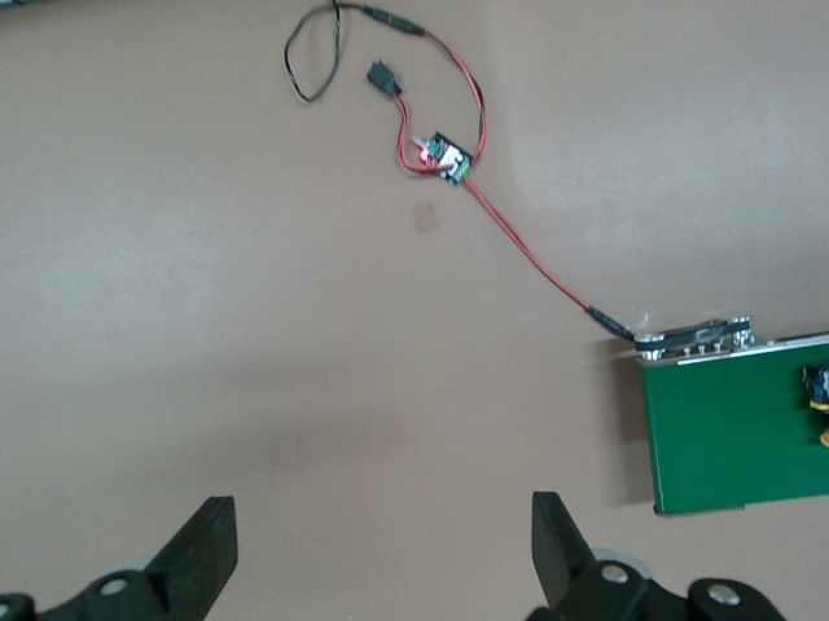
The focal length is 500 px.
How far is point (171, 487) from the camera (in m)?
0.577
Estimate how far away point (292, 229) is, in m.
0.541
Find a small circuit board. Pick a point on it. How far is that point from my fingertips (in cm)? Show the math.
Where the fingertips would meet: pixel (386, 505), depth ≈ 16.4 cm
Small circuit board: pixel (442, 154), depth ≈ 51.7 cm
Ahead = object depth − fingertip depth = 51.7 − 16.4 = 35.3 cm
Right of the fingertips ≈ 3.5 cm
Down from the fingertips ≈ -22.9 cm
Straight-line distance = √(ahead² + right² + down²) = √(35.3² + 3.5² + (-22.9)²) = 42.2 cm
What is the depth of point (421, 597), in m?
0.578
